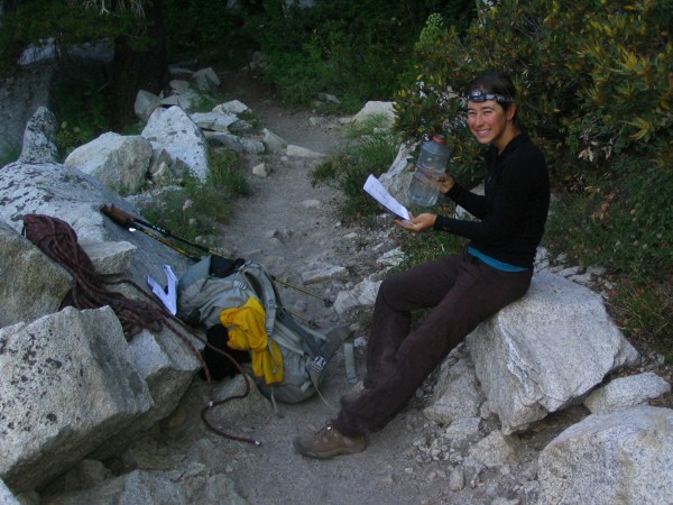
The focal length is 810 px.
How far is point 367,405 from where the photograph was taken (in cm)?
412

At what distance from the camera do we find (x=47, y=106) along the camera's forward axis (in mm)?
14000

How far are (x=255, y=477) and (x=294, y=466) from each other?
0.22 m

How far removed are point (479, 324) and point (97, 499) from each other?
83.6 inches

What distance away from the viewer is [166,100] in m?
13.0

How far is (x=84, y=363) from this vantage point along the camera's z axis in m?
3.53

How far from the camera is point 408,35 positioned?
44.2 ft

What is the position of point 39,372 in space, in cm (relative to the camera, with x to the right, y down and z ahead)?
(-125, 50, 342)

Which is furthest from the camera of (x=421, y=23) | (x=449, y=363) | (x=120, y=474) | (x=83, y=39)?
(x=421, y=23)

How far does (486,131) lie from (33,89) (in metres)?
12.0

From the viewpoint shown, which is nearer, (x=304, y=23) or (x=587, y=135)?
(x=587, y=135)

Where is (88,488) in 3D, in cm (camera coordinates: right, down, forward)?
(-113, 107, 367)

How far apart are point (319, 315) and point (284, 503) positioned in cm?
211

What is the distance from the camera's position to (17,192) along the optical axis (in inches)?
219

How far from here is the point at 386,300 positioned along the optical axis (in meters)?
4.53

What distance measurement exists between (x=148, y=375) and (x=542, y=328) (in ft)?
6.48

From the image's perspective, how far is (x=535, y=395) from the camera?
392cm

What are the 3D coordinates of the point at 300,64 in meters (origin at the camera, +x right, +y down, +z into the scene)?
(-0.61, -3.15, 13.61)

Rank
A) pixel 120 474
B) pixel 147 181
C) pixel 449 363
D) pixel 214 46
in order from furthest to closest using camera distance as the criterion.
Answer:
pixel 214 46 → pixel 147 181 → pixel 449 363 → pixel 120 474

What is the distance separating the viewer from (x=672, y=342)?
409 centimetres

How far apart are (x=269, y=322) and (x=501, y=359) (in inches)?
52.8

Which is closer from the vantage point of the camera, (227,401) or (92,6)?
(227,401)

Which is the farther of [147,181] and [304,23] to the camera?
[304,23]
